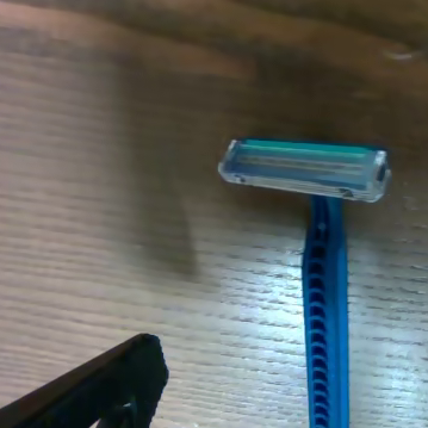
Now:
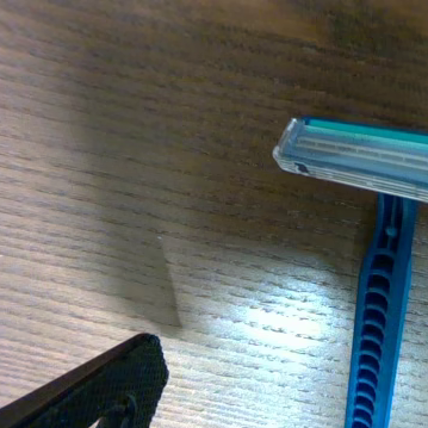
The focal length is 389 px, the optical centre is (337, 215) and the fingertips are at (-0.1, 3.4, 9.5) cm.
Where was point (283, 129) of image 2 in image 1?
[226, 149]
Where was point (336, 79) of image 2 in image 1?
[267, 106]
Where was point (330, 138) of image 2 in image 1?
[260, 153]
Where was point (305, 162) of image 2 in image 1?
[242, 174]
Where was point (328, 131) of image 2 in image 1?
[258, 148]
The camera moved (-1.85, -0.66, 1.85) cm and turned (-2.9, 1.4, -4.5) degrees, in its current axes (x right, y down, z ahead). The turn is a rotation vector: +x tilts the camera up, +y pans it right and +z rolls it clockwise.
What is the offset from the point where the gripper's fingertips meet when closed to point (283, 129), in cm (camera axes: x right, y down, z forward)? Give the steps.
Same point in image 1: (226, 149)
Lens distortion: small
Corrected for the turn = (226, 149) rotated by (2.9, -1.4, 4.5) degrees = (221, 119)
Parallax in x = 221 − 283 = -62 px
Pixels from centre = 221 − 337 = -116 px
Depth = (focal length × move right − pixels from centre × move ahead) ÷ parallax = (389 × (-1.85) − (-116) × 1.85) ÷ (-62) = (-719.65 − (-214.6)) ÷ (-62) = -505.05 ÷ (-62) = 8.1 cm
Right of the camera = (x − centre x) × depth ÷ focal length = (283 − 337) × 8.1 ÷ 389 = -1.1 cm
Down from the camera = (y − centre y) × depth ÷ focal length = (129 − 215) × 8.1 ÷ 389 = -1.8 cm
From the fingertips = (right, down, depth) − fingertips = (-1.1, -1.8, 8.1) − (-0.1, 3.4, 9.5) = (-1.0, -5.2, -1.4) cm
Is that point where the fingertips would close? no
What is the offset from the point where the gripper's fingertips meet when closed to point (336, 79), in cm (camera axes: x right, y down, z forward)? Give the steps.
Same point in image 1: (267, 106)
Lens distortion: small
Corrected for the turn = (267, 106) rotated by (2.9, -1.4, 4.5) degrees = (266, 78)
Parallax in x = 266 − 336 = -70 px
Pixels from centre = 266 − 337 = -71 px
Depth = (focal length × move right − pixels from centre × move ahead) ÷ parallax = (389 × (-1.85) − (-71) × 1.85) ÷ (-70) = (-719.65 − (-131.35)) ÷ (-70) = -588.3 ÷ (-70) = 8.4 cm
Right of the camera = (x − centre x) × depth ÷ focal length = (336 − 337) × 8.4 ÷ 389 = 0.0 cm
Down from the camera = (y − centre y) × depth ÷ focal length = (79 − 215) × 8.4 ÷ 389 = -2.9 cm
From the fingertips = (right, down, depth) − fingertips = (0.0, -2.9, 8.4) − (-0.1, 3.4, 9.5) = (0.1, -6.3, -1.1) cm
Is that point where the fingertips would close? no
